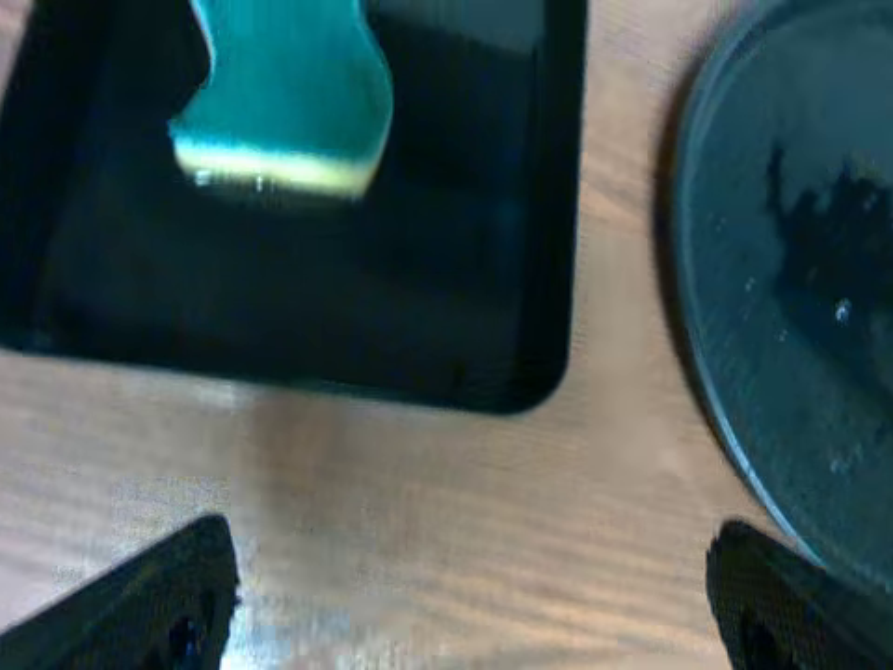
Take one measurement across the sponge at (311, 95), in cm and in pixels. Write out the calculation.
Real size ≈ 6.6 cm
Endpoints: (201, 87), (393, 102)
Size in pixels = √((393 - 201)² + (102 - 87)²) = 193 px
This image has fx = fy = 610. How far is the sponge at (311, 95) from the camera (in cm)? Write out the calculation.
Depth = focal length × real size / size in pixels = 610 × 6.6 / 193 = 20.9 cm
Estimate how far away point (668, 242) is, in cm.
27.8
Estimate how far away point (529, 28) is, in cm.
27.9
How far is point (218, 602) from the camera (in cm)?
9.2
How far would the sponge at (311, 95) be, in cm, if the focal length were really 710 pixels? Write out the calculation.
Depth = focal length × real size / size in pixels = 710 × 6.6 / 193 = 24.3 cm
